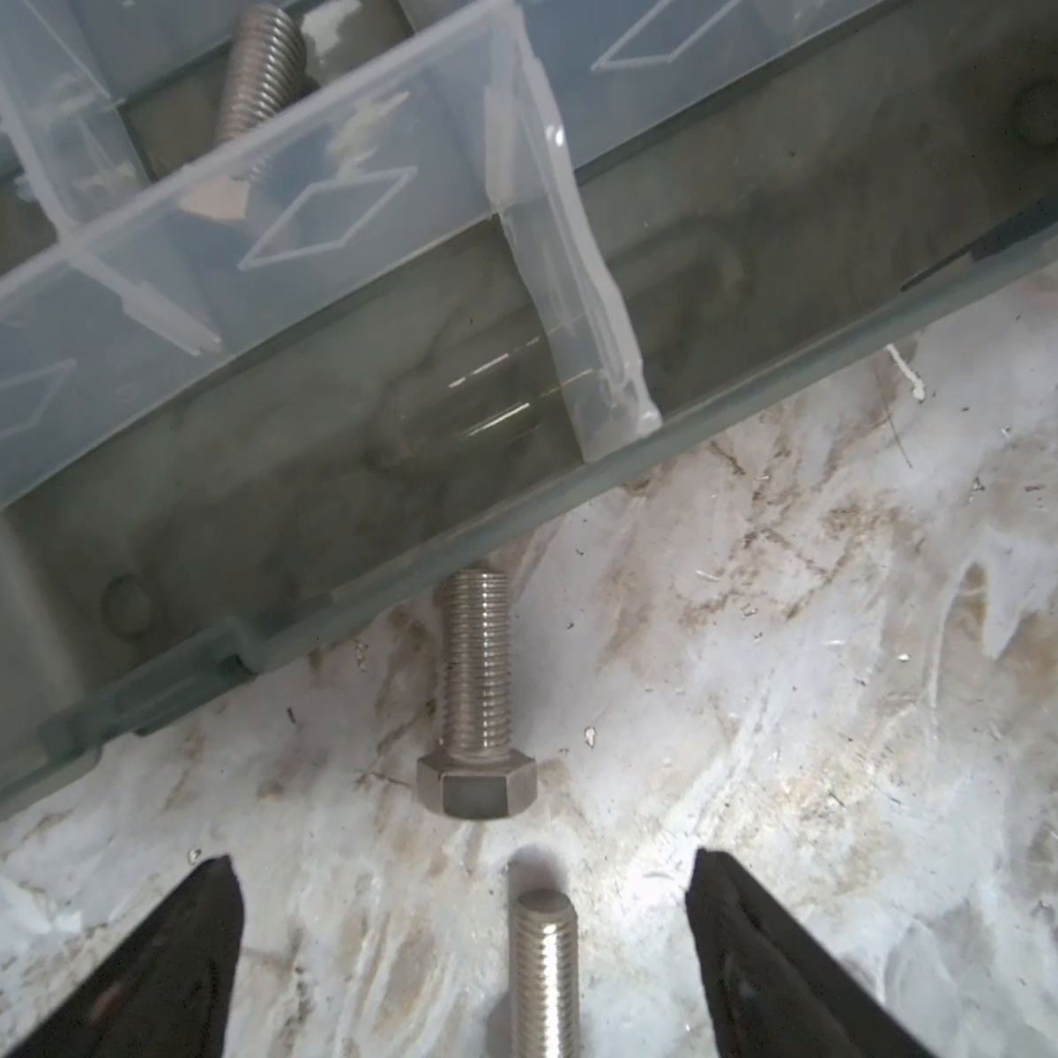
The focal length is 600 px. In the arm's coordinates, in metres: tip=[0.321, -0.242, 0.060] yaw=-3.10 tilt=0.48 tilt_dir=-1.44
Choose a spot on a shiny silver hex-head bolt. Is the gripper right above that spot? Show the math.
Shiny silver hex-head bolt: pixel (477, 780)
Spot straight below the gripper: (470, 821)
Offset right in the picture ~ 0.001 m
Offset up in the picture ~ 0.008 m
Picture right, in the arm's axes = (cos(yaw), sin(yaw)) = (cos(-3.10), sin(-3.10)) = (-0.999, -0.042)
Picture up, in the arm's axes = (-sin(yaw), cos(yaw)) = (0.042, -0.999)
Move = offset right * picture right + offset up * picture up = 0.001 * (-0.999, -0.042) + 0.008 * (0.042, -0.999) = (-0.001, -0.008) m
Target = tip + move = (0.321, -0.242) + (-0.001, -0.008) = (0.320, -0.250) m
Length of the move = sqrt((-0.001)**2 + (-0.008)**2) = 0.008 m
Lined up (within 0.02 m)? 0.008 < 0.02, so yes
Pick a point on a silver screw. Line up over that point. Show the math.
Silver screw: pixel (542, 912)
Spot straight below the gripper: (470, 821)
Offset right in the picture ~ 0.015 m
Offset up in the picture ~ -0.024 m
Picture right, in the arm's axes = (cos(yaw), sin(yaw)) = (cos(-3.10), sin(-3.10)) = (-0.999, -0.042)
Picture up, in the arm's axes = (-sin(yaw), cos(yaw)) = (0.042, -0.999)
Move = offset right * picture right + offset up * picture up = 0.015 * (-0.999, -0.042) + (-0.024) * (0.042, -0.999) = (-0.016, 0.023) m
Target = tip + move = (0.321, -0.242) + (-0.016, 0.023) = (0.305, -0.219) m
Length of the move = sqrt((-0.016)**2 + 0.023**2) = 0.028 m
Already lined up (within 0.02 m)? 0.028 >= 0.02, so no
